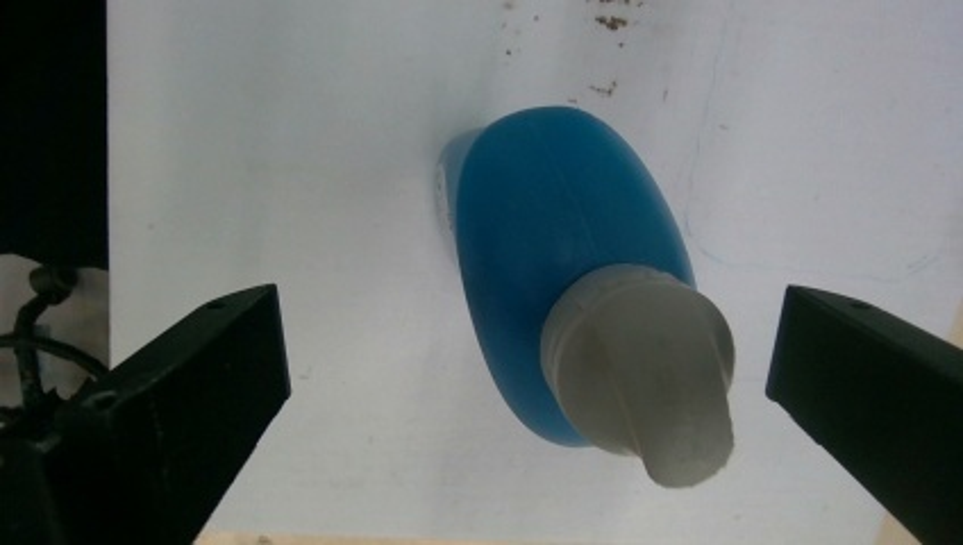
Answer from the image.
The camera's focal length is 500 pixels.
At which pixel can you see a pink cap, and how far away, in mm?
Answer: No pink cap in view, so I can't say.
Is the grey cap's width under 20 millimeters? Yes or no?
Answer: No.
